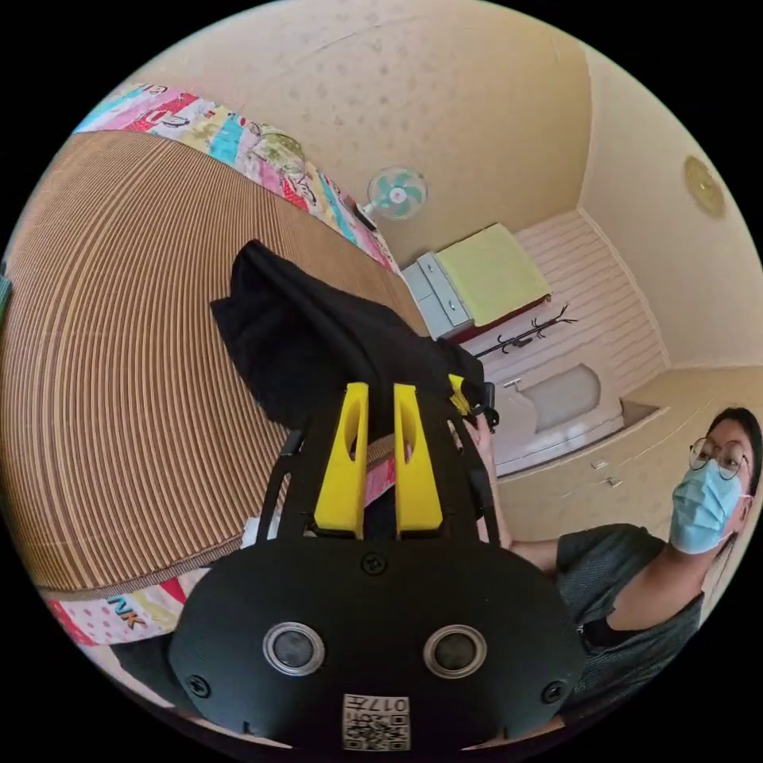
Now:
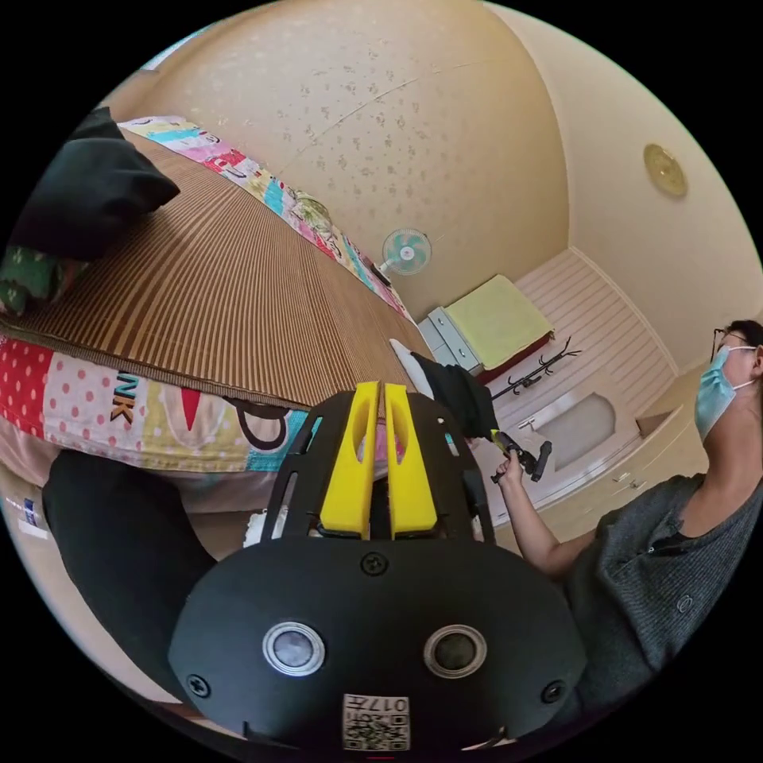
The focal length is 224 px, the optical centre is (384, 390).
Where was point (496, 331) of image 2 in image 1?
[490, 285]
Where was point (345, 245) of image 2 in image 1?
[322, 185]
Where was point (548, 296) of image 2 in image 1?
[549, 254]
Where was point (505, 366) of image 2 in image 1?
[496, 322]
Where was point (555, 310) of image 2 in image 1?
[555, 270]
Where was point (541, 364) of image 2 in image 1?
[534, 326]
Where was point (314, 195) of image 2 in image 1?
[283, 128]
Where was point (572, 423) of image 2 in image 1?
[557, 389]
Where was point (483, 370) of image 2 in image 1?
[473, 326]
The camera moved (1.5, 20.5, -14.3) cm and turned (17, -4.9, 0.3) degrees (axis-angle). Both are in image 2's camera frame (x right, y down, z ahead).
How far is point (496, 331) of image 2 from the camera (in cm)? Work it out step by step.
Match in image 1: (490, 285)
Lens distortion: too large to triangulate
Estimated depth ≈ 235.0 cm
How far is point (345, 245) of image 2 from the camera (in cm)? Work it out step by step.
Match in image 1: (322, 185)
Lens distortion: too large to triangulate
Estimated depth ≈ 141.9 cm
